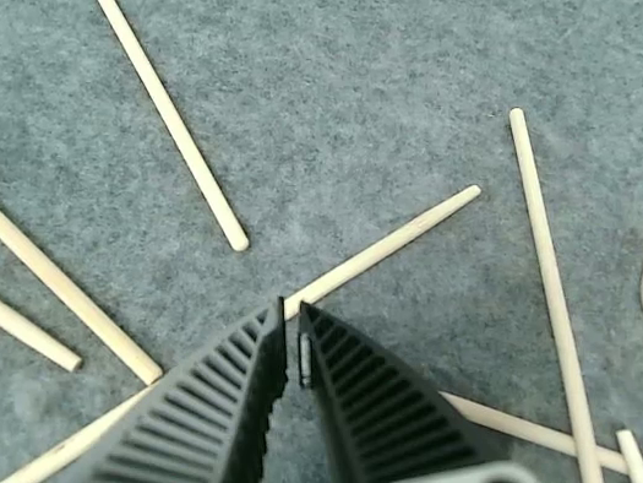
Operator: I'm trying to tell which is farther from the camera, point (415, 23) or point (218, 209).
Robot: point (415, 23)
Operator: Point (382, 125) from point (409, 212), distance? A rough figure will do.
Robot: ~35mm
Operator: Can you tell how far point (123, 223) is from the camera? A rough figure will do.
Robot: ~174mm
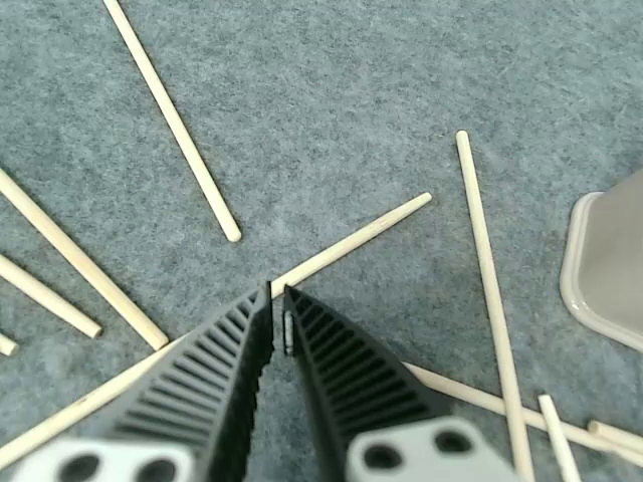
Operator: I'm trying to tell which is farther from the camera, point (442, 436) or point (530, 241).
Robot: point (530, 241)
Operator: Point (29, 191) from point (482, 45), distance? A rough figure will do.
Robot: ~217mm
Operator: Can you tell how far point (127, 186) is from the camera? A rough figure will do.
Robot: ~174mm
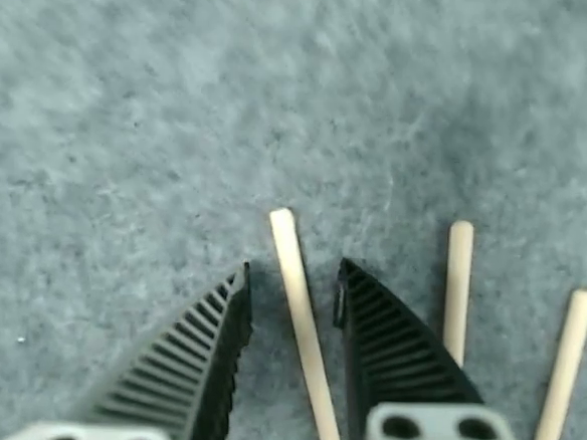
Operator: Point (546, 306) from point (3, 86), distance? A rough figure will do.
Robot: ~155mm
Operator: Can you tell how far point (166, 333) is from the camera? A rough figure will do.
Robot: ~99mm
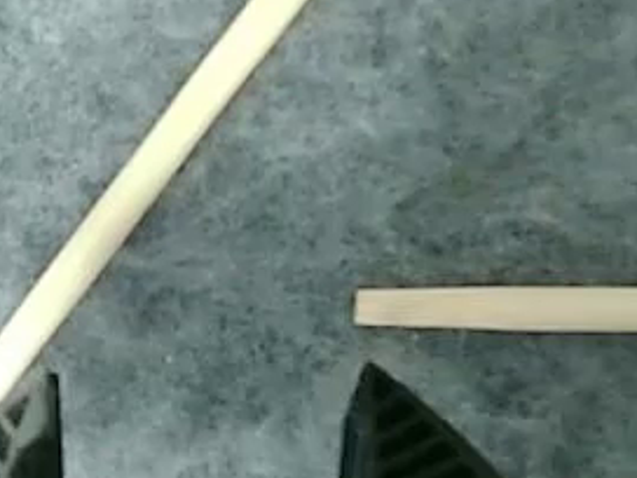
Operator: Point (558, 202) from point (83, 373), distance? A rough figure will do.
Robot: ~64mm
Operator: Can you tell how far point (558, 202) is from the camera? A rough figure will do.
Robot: ~138mm
